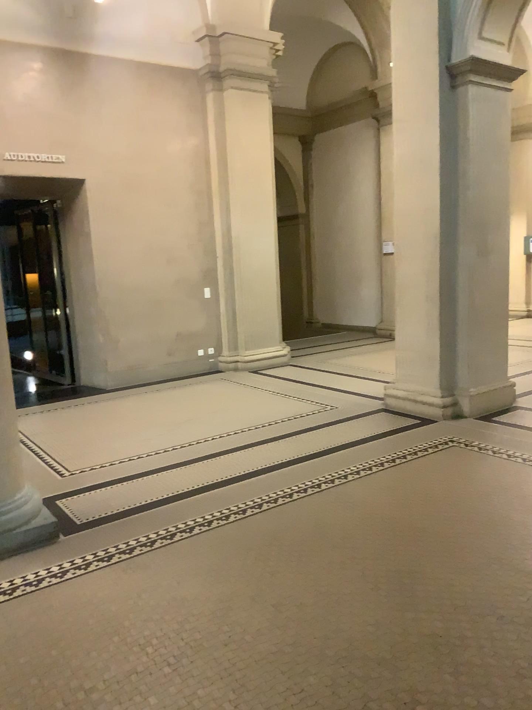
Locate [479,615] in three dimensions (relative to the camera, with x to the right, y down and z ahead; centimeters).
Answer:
(91, 114, 250)

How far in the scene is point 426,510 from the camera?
357cm

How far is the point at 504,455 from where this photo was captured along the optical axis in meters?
4.34

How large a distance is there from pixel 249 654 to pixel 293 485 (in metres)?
1.76

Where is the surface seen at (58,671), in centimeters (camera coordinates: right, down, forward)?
(-81, 127, 231)

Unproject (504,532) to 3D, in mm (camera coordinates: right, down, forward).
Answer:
(1306, 1009, 3217)

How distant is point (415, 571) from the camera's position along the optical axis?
2881 mm

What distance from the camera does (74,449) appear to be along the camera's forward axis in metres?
4.85

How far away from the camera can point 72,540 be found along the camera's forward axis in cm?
340

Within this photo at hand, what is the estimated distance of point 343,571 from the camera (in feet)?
9.58

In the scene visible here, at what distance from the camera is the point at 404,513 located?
3.55m

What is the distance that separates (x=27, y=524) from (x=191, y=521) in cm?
93

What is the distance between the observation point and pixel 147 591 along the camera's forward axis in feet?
9.28

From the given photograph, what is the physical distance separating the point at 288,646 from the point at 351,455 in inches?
90.6

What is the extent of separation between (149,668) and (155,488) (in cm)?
189

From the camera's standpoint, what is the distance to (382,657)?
2.29 metres
